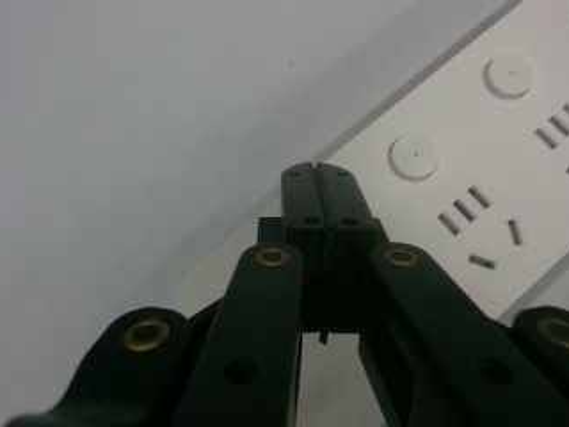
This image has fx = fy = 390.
Operator: Estimate the camera's range to point (120, 66).
Robot: Around 16.3 cm.
Operator: Which of these two is further from the camera: point (201, 34), point (514, 100)?
Robot: Point (201, 34) is more distant.
Operator: Estimate how far point (201, 34) lies from point (520, 182) in the physical scene.
Robot: My estimate is 13.6 cm.
Operator: What's the extra depth of point (432, 162) beyond point (315, 248)?
Robot: by 3.4 cm
Operator: Range to point (520, 182)?
Robot: About 11.6 cm from the camera.
Operator: How far away does point (287, 105) sit from the point where this was shot?
Robot: That's 15.7 cm.
Operator: How far apart are point (287, 105) and point (120, 66) in real space, point to point?
Robot: Close to 7.3 cm.
